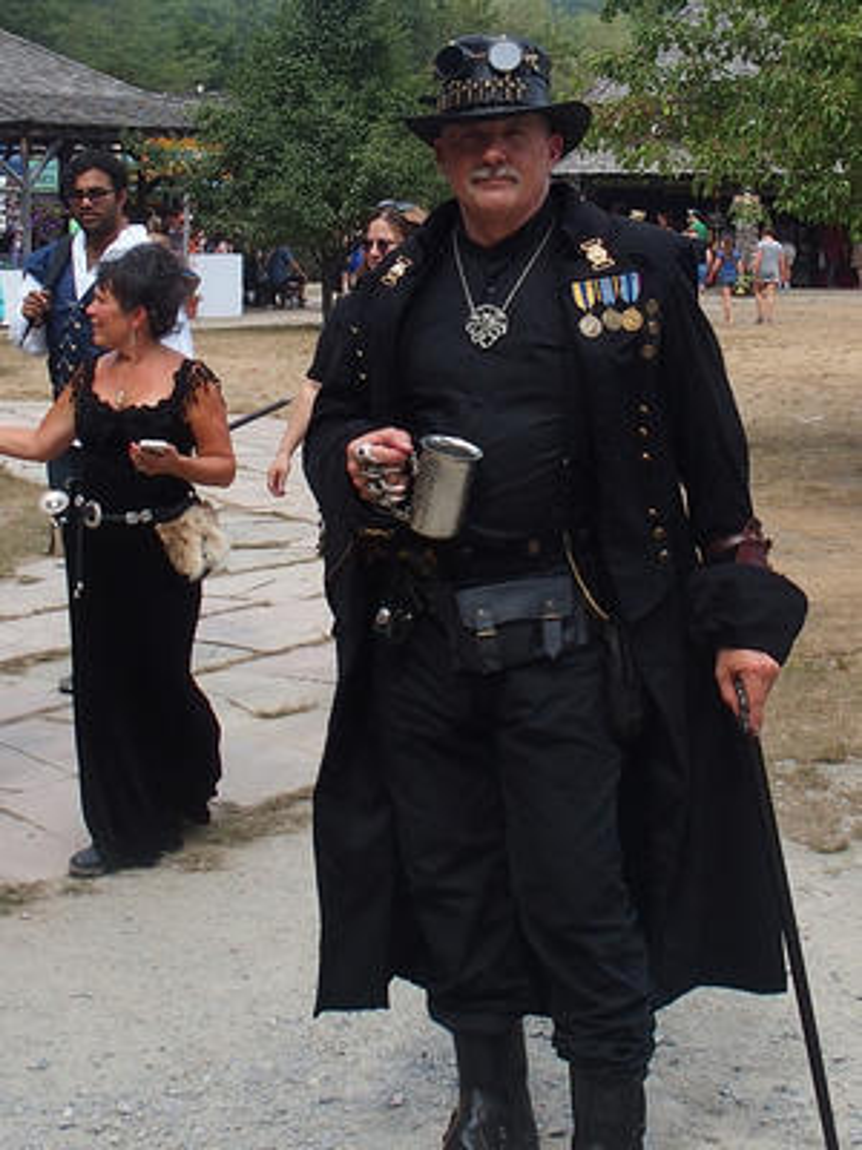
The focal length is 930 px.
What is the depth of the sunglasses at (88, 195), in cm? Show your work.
Edge pixels: (69, 196), (113, 190)
Actual size ≈ 13.6 cm
Size in pixels = √((113 - 69)² + (196 - 190)²) = 44 px
Distance from the camera = focal length · actual size / size in pixels = 930 · 13.6 / 44 = 287.5 cm
